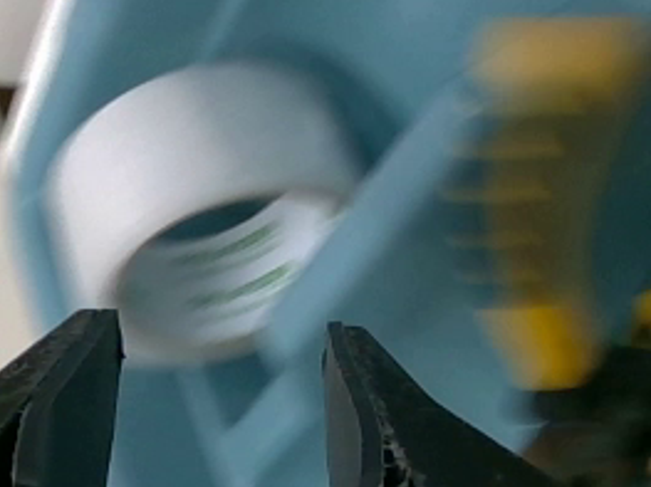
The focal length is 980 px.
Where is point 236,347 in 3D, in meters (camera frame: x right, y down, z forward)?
(-0.030, 0.035, 0.324)

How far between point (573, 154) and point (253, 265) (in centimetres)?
12.1

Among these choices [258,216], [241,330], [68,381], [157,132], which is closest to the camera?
[68,381]

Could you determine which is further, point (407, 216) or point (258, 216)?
point (258, 216)

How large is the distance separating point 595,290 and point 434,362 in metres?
0.051

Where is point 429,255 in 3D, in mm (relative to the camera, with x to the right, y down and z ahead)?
(24, 3, 230)

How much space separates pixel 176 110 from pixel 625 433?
0.469ft

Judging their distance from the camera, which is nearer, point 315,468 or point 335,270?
point 335,270

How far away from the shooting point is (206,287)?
0.305m

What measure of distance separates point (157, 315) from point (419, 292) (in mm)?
94

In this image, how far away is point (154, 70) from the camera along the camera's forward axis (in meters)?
0.320

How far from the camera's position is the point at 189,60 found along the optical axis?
32.0cm

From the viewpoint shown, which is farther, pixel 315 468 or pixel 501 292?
pixel 315 468

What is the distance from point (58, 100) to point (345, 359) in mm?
235

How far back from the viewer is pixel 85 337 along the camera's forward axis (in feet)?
0.424

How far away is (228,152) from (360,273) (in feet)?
0.189

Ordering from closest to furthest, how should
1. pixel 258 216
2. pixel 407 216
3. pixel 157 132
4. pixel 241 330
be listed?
1. pixel 407 216
2. pixel 157 132
3. pixel 258 216
4. pixel 241 330

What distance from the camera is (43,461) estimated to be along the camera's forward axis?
9.6 cm

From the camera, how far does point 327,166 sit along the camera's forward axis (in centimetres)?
27.0

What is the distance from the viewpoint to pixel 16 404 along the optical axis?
0.103 m

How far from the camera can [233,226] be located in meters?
0.306

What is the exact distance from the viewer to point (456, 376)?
26.8cm

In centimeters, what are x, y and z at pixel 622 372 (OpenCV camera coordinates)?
(6.8, 3.0, 23.0)
